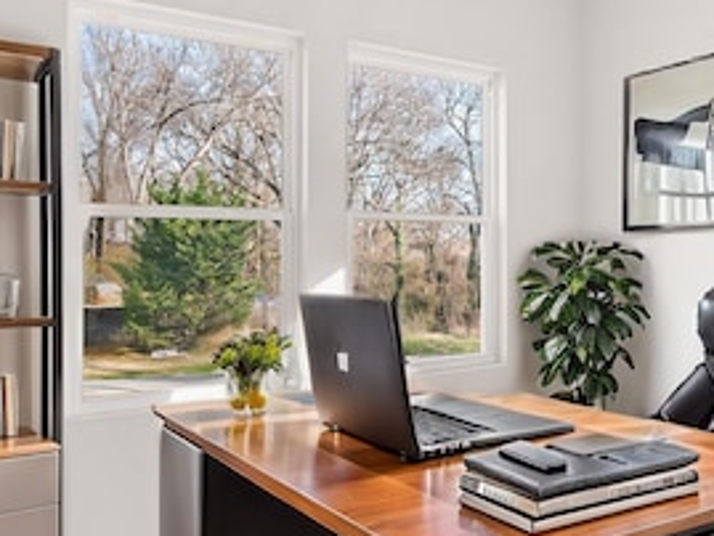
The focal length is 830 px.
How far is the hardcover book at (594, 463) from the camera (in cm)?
138.9
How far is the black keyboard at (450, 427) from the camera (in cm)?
188.7
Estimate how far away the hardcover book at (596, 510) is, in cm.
131.6
